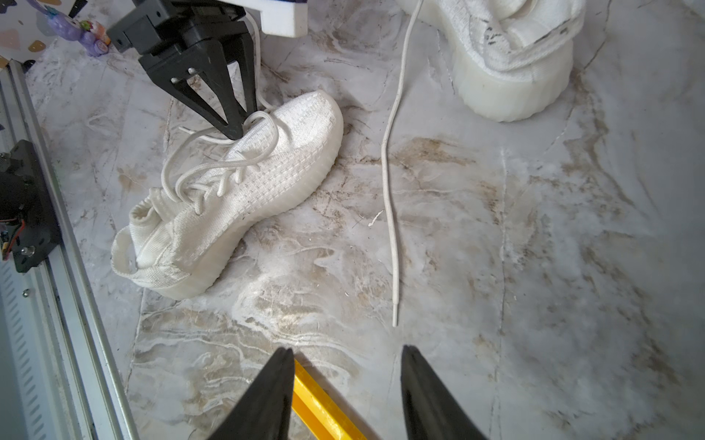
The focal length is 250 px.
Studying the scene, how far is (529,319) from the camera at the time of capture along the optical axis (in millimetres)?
177

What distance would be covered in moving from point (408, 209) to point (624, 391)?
0.175m

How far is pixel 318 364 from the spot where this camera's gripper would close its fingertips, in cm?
13.5

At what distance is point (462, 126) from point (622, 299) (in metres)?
0.160

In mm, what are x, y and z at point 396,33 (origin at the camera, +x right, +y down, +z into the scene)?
(50, -177, 253)

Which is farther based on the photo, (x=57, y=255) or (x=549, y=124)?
(x=57, y=255)

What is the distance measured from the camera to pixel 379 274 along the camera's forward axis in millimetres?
211

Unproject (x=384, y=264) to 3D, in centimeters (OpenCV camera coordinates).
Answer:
(3.2, 3.7, 21.2)

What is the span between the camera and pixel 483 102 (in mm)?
194

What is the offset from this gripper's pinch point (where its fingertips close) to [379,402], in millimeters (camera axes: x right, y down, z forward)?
(24, 84, 97)

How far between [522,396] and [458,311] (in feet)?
0.206

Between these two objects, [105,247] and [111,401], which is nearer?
[111,401]

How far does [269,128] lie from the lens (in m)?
0.229

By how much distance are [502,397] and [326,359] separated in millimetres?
131

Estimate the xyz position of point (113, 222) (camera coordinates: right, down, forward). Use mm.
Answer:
(-293, 5, 309)

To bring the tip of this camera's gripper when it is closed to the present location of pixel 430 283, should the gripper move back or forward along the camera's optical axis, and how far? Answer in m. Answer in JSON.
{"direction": "forward", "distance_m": 0.104}

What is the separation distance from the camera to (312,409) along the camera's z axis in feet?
0.627

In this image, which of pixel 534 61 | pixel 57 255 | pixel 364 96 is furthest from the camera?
pixel 57 255

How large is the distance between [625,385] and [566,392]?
34 millimetres

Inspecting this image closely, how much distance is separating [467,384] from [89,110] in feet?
1.883

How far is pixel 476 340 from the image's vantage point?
0.183 m

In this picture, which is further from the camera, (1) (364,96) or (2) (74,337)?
(2) (74,337)

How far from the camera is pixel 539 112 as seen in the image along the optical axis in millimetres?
202

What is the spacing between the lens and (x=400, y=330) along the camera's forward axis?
7.81 inches

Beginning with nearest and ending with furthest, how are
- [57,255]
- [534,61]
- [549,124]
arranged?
[534,61], [549,124], [57,255]

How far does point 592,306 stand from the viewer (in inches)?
6.67

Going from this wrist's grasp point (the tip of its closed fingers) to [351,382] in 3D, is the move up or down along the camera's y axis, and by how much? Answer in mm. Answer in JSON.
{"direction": "down", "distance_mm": 74}
